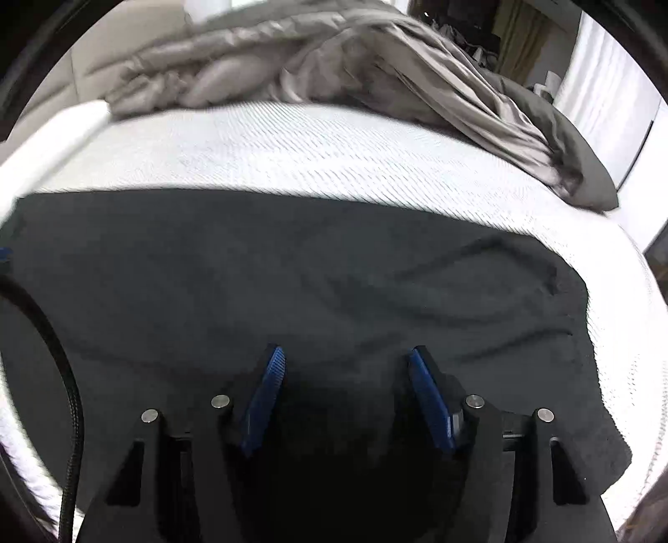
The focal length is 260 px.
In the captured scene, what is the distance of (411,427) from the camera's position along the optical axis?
10.3 centimetres

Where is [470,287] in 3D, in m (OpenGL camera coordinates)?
(0.086, -0.002, -0.151)

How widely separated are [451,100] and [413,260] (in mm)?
494

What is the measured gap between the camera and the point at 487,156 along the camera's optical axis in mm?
445

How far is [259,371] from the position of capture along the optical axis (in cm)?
8.8

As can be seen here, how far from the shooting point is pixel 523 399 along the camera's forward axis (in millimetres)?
111

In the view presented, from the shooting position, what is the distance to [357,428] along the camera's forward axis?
0.328 ft

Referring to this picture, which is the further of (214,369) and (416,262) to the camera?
(416,262)

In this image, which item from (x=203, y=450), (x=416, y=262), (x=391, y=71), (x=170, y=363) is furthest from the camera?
(x=391, y=71)

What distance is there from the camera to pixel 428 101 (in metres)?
0.442

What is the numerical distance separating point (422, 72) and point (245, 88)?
15.67 inches

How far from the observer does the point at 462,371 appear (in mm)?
119

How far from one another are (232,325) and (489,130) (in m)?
0.638

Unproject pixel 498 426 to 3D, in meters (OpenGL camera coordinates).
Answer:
(0.049, -0.043, -0.058)

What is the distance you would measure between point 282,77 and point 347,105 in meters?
0.173

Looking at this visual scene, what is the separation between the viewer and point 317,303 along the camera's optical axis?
5.33 inches

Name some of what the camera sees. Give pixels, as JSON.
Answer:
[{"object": "mattress", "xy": [292, 150]}, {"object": "pants", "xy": [292, 272]}, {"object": "rumpled grey duvet", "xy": [334, 54]}, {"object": "black cable", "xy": [63, 355]}]

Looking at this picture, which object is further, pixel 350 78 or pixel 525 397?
pixel 350 78
